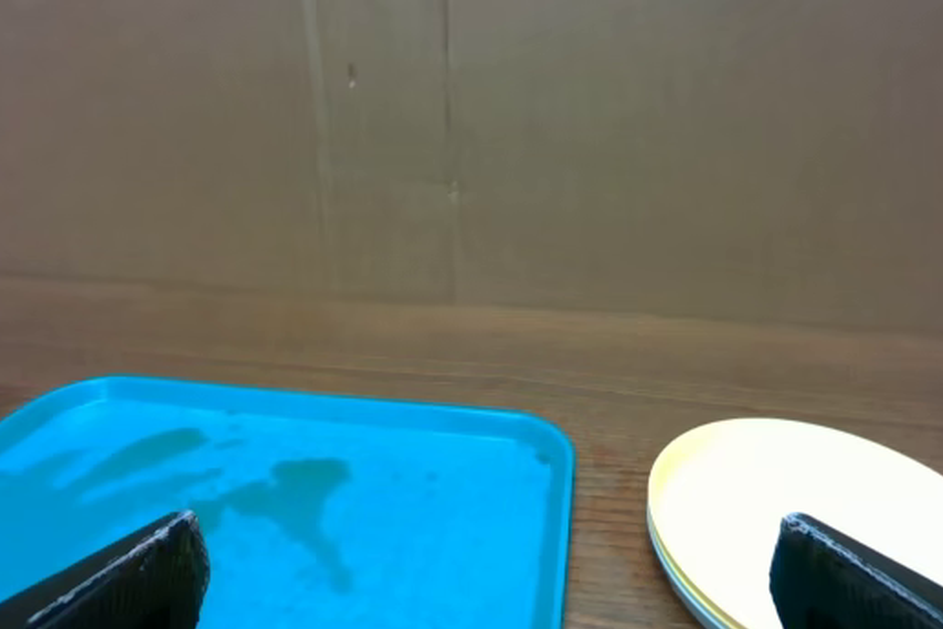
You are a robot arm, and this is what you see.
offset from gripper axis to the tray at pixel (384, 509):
6.3 cm left; 17.9 cm down
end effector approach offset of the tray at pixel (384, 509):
20.9 cm
